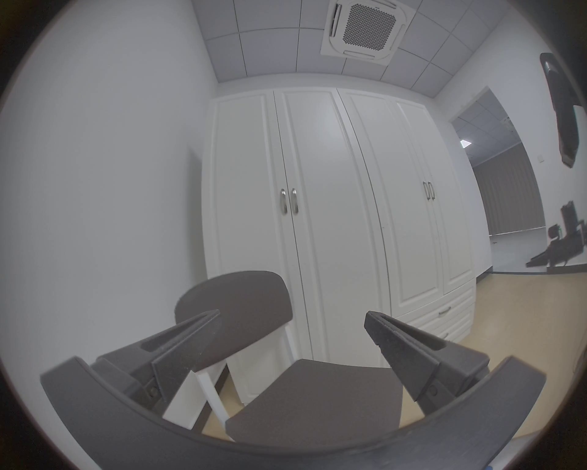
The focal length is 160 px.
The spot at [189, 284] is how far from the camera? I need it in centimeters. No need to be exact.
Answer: about 75 centimeters
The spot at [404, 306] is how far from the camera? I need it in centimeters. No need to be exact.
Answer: about 64 centimeters
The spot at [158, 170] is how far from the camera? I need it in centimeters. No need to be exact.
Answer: about 58 centimeters
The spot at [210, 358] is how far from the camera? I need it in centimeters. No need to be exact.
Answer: about 27 centimeters
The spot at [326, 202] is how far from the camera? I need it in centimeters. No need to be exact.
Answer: about 67 centimeters
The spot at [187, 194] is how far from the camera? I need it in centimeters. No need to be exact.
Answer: about 84 centimeters
